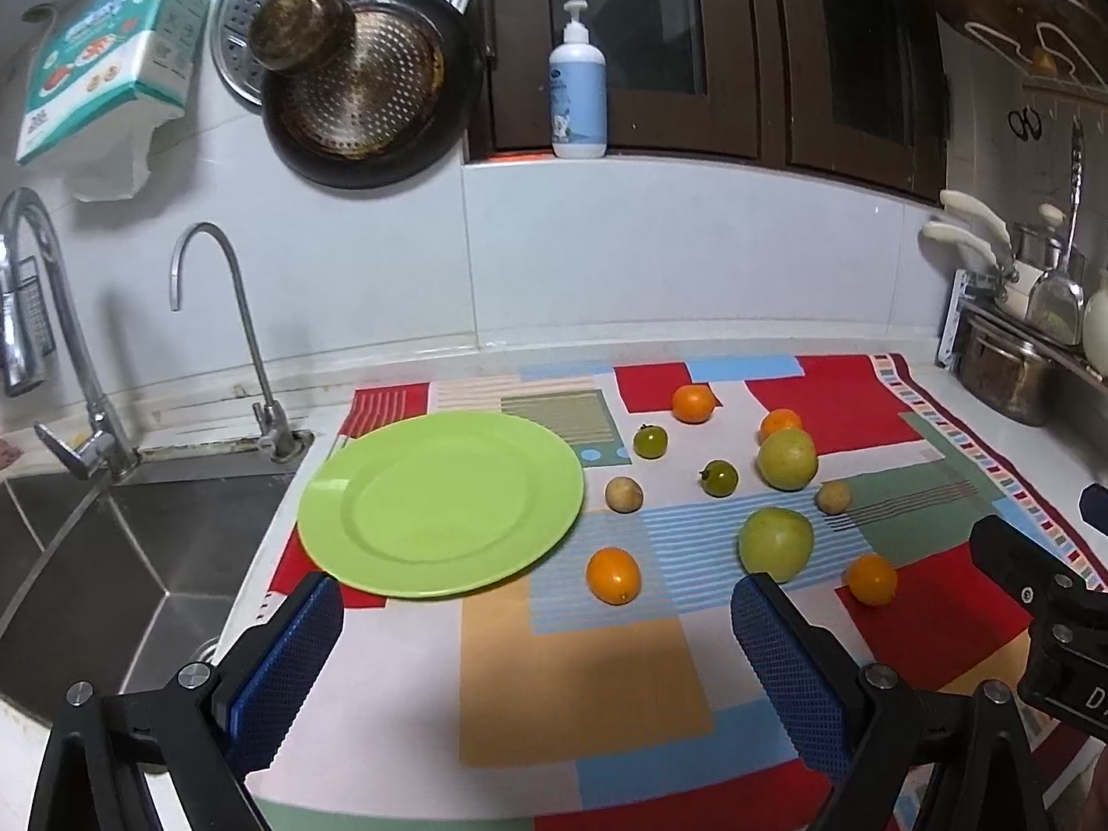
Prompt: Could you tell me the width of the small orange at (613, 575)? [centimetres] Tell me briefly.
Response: That'd be about 3.2 cm.

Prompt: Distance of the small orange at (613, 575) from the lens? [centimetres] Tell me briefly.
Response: Maybe 26.7 cm.

